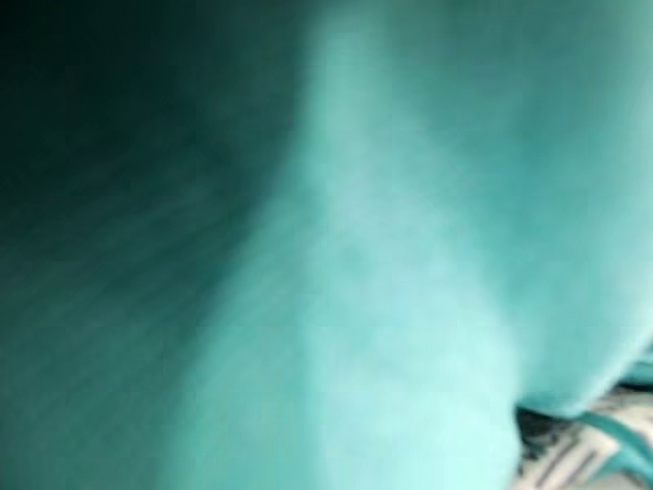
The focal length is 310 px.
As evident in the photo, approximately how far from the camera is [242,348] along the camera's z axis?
70 mm

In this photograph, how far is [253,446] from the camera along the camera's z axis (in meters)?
0.069

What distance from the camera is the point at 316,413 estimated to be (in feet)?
0.248

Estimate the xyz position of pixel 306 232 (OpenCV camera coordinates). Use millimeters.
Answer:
(-7, -5, 75)

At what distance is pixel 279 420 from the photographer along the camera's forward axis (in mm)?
72

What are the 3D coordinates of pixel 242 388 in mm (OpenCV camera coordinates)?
(-21, 30, 69)

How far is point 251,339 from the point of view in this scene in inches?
2.80

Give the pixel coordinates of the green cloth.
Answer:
[407, 255]

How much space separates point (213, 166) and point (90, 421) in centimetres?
5.4

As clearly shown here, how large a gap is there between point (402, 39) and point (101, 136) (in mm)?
65

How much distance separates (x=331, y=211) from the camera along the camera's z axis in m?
0.075

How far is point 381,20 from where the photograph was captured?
2.58 inches

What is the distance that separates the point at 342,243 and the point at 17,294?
0.063 metres

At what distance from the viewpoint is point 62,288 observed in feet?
0.191

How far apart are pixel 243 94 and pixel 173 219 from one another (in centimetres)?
3.1
